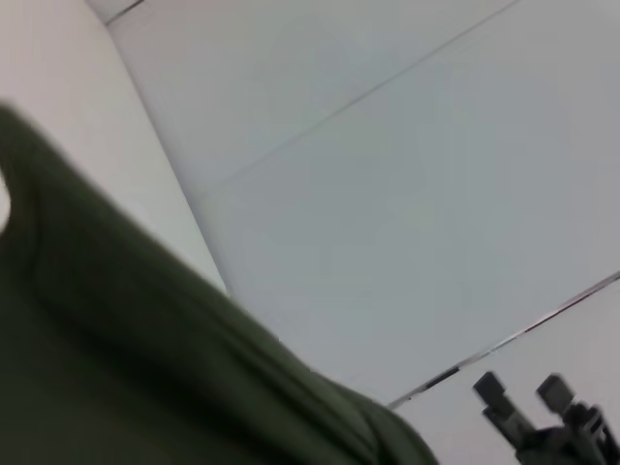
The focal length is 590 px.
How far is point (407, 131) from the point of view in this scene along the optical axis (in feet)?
2.48

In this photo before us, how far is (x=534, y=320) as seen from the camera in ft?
2.13

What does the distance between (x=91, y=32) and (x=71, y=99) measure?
32.1cm

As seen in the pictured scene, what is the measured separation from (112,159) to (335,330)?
32.0 cm

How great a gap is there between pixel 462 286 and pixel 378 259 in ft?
0.34

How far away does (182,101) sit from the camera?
2.875 feet

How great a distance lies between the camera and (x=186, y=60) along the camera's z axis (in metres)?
0.90

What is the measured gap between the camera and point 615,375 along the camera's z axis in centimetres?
61.1

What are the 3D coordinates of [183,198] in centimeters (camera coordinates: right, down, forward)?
(-16.9, -5.4, 83.2)

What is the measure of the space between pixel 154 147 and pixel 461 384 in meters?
0.52

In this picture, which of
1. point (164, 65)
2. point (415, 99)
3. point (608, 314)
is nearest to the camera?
point (608, 314)

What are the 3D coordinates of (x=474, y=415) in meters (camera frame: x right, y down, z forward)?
(0.183, 0.192, 0.638)

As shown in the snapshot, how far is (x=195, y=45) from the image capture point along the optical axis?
0.90m

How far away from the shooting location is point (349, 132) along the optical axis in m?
0.78

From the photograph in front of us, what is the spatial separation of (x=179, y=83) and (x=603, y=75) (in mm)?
570

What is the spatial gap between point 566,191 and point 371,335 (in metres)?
0.28

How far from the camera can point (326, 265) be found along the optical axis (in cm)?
73.6

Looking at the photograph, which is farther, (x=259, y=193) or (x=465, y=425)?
(x=259, y=193)

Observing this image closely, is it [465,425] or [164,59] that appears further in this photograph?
[164,59]

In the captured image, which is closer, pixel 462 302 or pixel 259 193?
pixel 462 302

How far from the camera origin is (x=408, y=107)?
2.508 feet

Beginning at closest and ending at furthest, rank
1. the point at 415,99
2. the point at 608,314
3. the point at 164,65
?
1. the point at 608,314
2. the point at 415,99
3. the point at 164,65

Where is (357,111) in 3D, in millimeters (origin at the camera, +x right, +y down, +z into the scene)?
(72, -165, 785)
